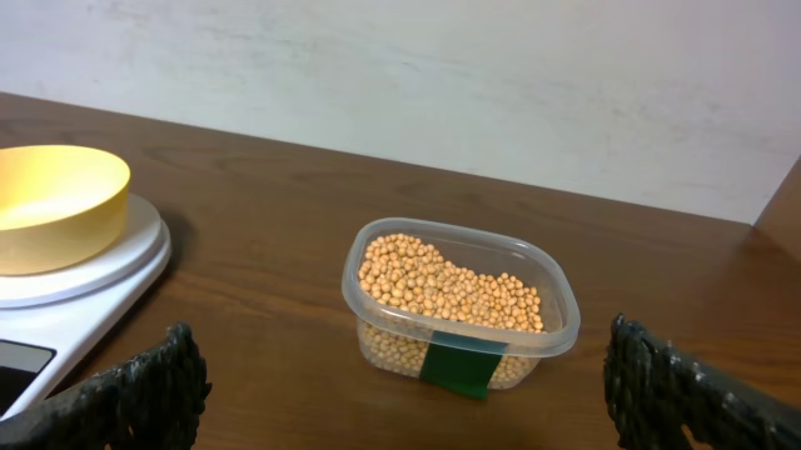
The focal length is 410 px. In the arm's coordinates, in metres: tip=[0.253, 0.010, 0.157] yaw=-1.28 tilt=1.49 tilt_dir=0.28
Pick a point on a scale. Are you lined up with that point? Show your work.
Scale: pixel (63, 305)
Spot straight below the gripper: below the image
Error right in the image ≈ -0.208 m
Error up in the image ≈ 0.141 m
Image right, in the arm's axes = (cos(yaw), sin(yaw)) = (cos(-1.28), sin(-1.28)) = (0.287, -0.958)
Image up, in the arm's axes = (-sin(yaw), cos(yaw)) = (0.958, 0.287)
Move = error right × image right + error up × image up = -0.208 × (0.287, -0.958) + 0.141 × (0.958, 0.287) = (0.075, 0.240) m
New position = tip + move = (0.253, 0.010) + (0.075, 0.240) = (0.328, 0.250) m
Distance to move = √(0.075² + 0.240²) = 0.251 m
Lined up (within 0.02 m)? 0.251 ≥ 0.02, so no
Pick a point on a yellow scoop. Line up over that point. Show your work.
Yellow scoop: pixel (63, 180)
Spot straight below the gripper: below the image
Error right in the image ≈ -0.253 m
Error up in the image ≈ 0.223 m
Image right, in the arm's axes = (cos(yaw), sin(yaw)) = (cos(-1.28), sin(-1.28)) = (0.287, -0.958)
Image up, in the arm's axes = (-sin(yaw), cos(yaw)) = (0.958, 0.287)
Move = error right × image right + error up × image up = -0.253 × (0.287, -0.958) + 0.223 × (0.958, 0.287) = (0.141, 0.306) m
New position = tip + move = (0.253, 0.010) + (0.141, 0.306) = (0.394, 0.316) m
Distance to move = √(0.141² + 0.306²) = 0.337 m
Lined up before the move (within 0.02 m)? 0.337 ≥ 0.02, so no
